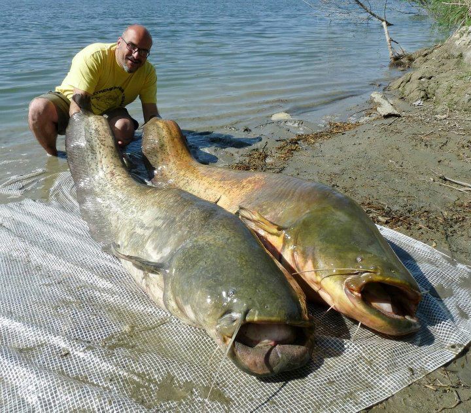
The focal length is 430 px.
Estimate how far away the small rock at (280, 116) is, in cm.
730.9
